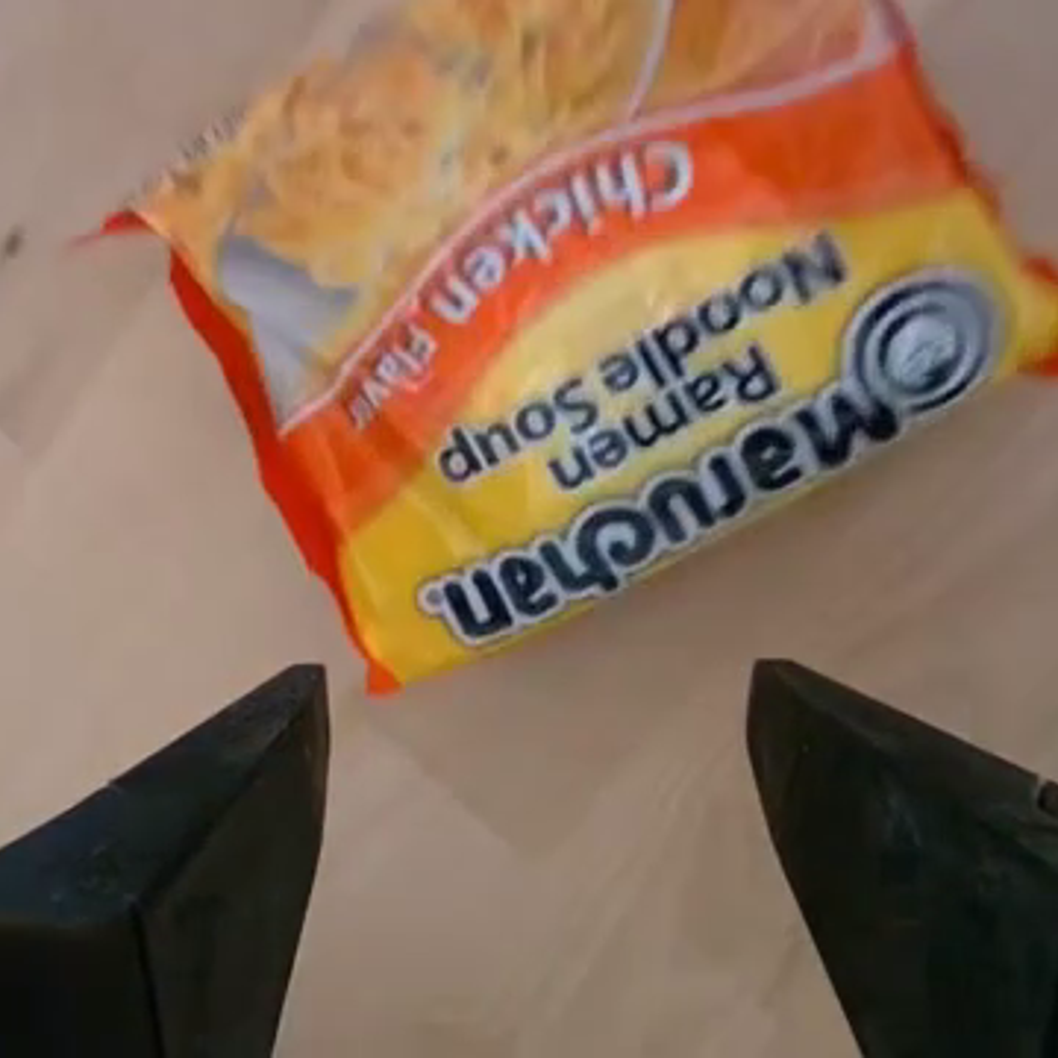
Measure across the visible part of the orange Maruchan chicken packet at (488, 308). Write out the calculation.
Actual size ≈ 11.7 cm
Opposite edges: (245, 417), (939, 106)
Size in the image = sqrt((939 - 245)^2 + (417 - 106)^2) = 760 px
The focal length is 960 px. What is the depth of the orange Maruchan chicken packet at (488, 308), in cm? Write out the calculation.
Distance from the camera = focal length * actual size / size in the image = 960 * 11.7 / 760 = 14.8 cm
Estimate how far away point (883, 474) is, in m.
0.17
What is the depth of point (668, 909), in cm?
18.8
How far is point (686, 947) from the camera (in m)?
0.19
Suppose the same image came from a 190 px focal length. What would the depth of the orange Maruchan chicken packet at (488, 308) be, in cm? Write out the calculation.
Distance from the camera = focal length * actual size / size in the image = 190 * 11.7 / 760 = 2.9 cm
